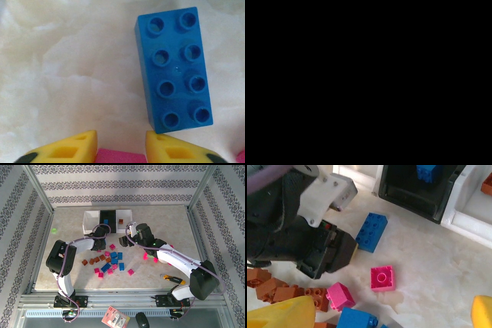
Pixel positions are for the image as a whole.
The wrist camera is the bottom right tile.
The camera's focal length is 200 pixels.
(1) how far forward along the tool axis is the blue brick at x=429, y=167 relative to the finger tips
Give it in millimeters.
Solution: About 297 mm
(2) How much do the fingers need to go left or right to get in line with the blue brick at x=429, y=167, in millimeters?
Solution: Right: 66 mm
